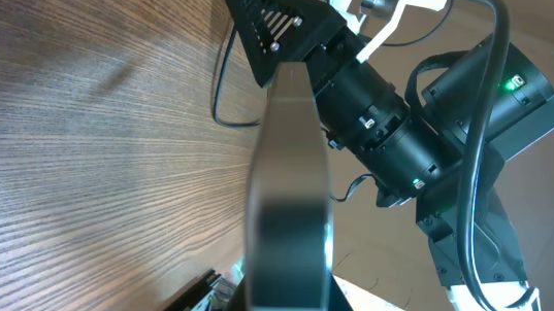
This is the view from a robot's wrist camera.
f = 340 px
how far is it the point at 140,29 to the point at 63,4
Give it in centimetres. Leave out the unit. 4.9
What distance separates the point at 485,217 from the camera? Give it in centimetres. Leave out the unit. 21.9
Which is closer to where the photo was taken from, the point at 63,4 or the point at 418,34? point at 63,4
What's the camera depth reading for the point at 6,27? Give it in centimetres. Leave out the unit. 13.4
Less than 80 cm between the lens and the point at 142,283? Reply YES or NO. YES.
